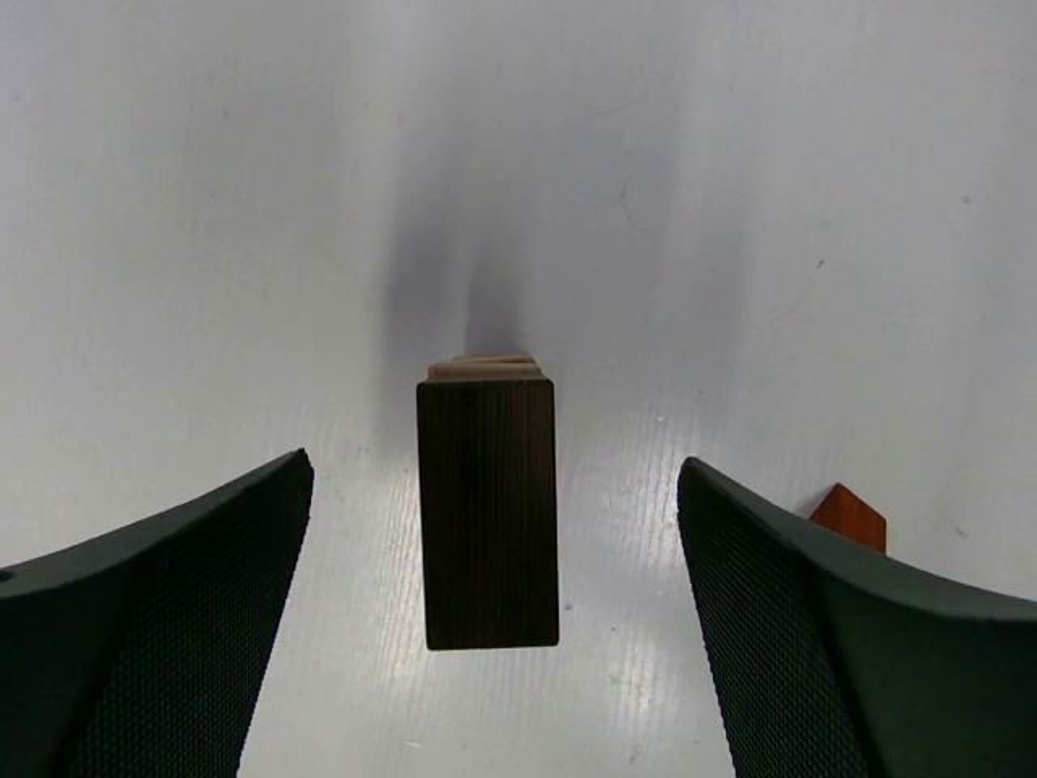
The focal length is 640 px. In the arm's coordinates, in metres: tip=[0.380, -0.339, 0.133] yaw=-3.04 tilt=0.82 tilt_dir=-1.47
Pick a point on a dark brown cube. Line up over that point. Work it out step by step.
Dark brown cube: pixel (488, 511)
Where the gripper would land: (491, 468)
Error right in the image: about 0.000 m
Error up in the image: about -0.007 m
Image right, in the arm's axes = (cos(yaw), sin(yaw)) = (cos(-3.04), sin(-3.04)) = (-0.995, -0.101)
Image up, in the arm's axes = (-sin(yaw), cos(yaw)) = (0.101, -0.995)
Move = error right * image right + error up * image up = 0.000 * (-0.995, -0.101) + (-0.007) * (0.101, -0.995) = (-0.001, 0.007) m
Target = tip + move = (0.380, -0.339) + (-0.001, 0.007) = (0.379, -0.332) m
Length of the move = sqrt((-0.001)^2 + 0.007^2) = 0.007 m
Lined up before moving (within 0.02 m)? 0.007 < 0.02, so yes
